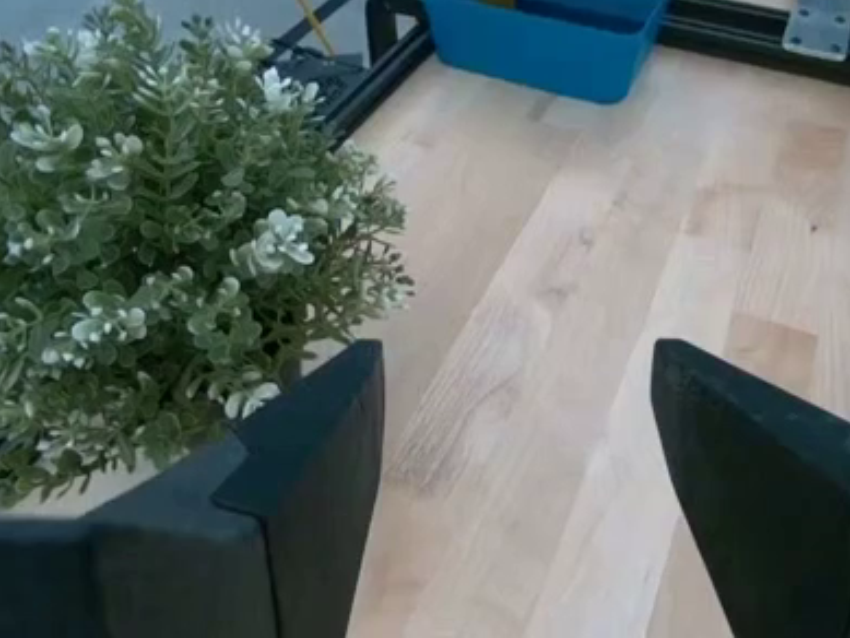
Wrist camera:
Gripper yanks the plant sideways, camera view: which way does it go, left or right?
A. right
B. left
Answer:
A
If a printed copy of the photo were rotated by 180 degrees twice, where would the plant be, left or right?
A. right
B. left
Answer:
B
